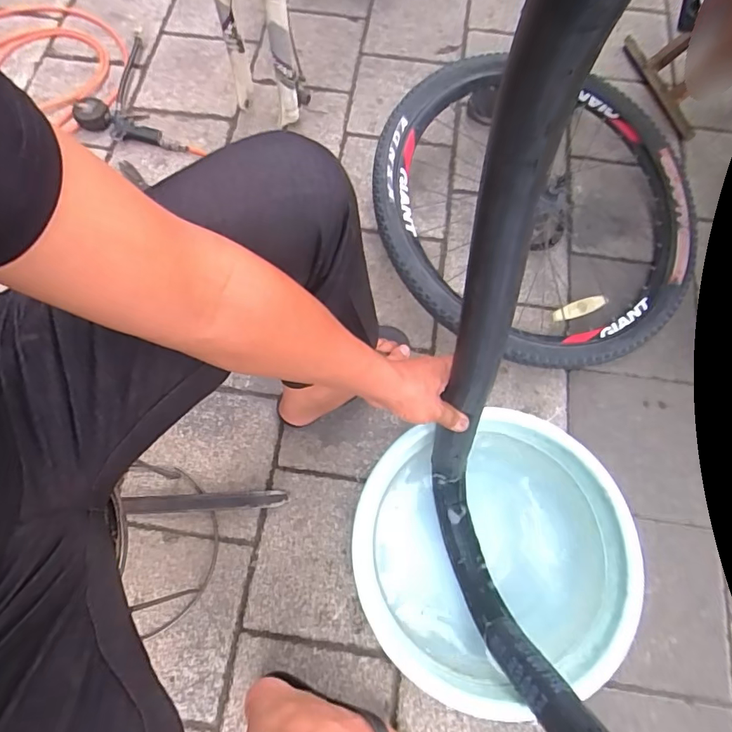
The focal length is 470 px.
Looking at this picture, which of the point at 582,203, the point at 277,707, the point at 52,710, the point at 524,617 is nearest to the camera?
the point at 52,710

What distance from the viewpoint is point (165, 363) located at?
0.415m

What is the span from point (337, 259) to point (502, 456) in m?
0.443

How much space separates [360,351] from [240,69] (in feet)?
2.779

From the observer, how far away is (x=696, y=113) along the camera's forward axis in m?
1.057

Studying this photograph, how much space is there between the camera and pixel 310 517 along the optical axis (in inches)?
30.51

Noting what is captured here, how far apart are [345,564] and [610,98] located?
40.33 inches

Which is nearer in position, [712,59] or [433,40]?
[712,59]

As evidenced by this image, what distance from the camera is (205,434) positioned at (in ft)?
2.693

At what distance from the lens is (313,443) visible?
31.99 inches

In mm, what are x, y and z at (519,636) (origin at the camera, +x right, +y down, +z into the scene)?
(198, 349, 601)

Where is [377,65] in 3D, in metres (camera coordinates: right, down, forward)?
(0.027, -0.735, 1.140)

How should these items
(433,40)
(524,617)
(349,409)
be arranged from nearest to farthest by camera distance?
(524,617) < (349,409) < (433,40)

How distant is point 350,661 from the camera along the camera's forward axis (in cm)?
70.5

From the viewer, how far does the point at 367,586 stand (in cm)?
61.8

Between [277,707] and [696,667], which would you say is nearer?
[277,707]

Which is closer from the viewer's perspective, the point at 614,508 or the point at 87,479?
the point at 87,479

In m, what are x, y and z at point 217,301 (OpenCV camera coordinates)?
(-0.101, -0.044, 0.319)

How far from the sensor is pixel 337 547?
759mm

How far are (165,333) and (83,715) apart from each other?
10.40 inches

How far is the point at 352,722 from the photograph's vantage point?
2.053 feet

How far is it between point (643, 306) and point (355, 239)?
65.8cm

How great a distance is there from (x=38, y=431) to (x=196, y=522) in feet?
1.479
